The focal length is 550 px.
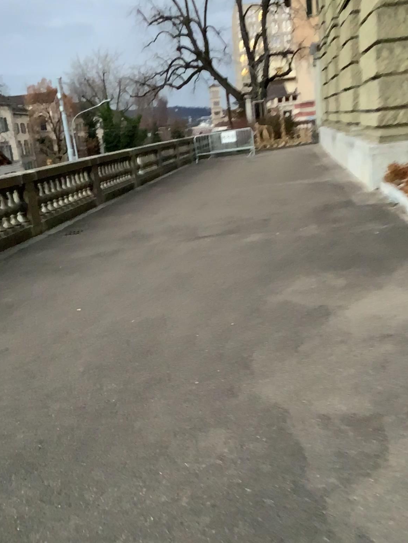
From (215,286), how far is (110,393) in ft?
6.06

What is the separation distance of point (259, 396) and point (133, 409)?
663 millimetres

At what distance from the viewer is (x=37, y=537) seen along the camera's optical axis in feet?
6.97

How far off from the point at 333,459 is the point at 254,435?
392mm

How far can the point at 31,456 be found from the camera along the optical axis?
2.64 metres

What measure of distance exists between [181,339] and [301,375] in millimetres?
1018

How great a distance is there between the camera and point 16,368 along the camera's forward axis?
373cm

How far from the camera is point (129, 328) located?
412cm

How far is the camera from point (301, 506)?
2.09m

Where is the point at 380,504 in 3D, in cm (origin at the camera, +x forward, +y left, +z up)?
(204, -64, -85)

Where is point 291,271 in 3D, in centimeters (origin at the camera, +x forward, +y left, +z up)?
(487, -77, 0)

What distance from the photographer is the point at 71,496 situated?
2.32 meters

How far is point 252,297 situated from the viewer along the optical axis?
4.40 metres

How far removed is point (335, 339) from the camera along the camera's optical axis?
345cm

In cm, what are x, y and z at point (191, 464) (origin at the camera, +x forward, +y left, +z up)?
(242, 5, -83)

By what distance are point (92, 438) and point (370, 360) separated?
156 centimetres

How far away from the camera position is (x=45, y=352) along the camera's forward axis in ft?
12.8
